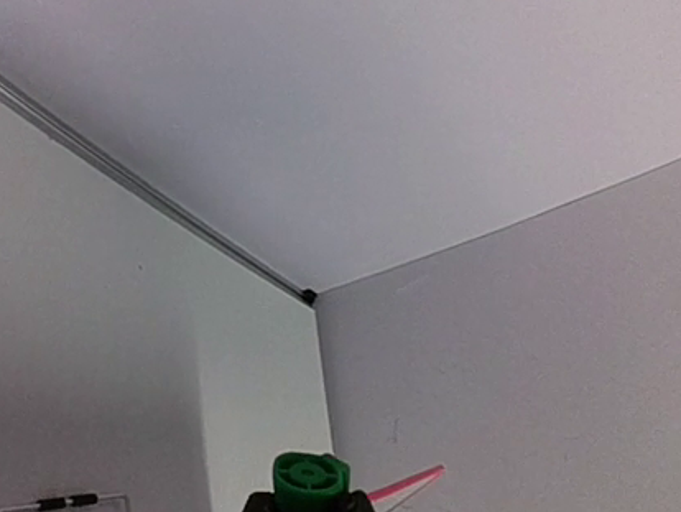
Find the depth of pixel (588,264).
About 91.7 cm
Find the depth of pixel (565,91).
About 71.4 cm
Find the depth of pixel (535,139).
About 79.8 cm
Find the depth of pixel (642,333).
About 82.8 cm
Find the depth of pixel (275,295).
About 94.8 cm
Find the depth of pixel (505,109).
About 73.2 cm
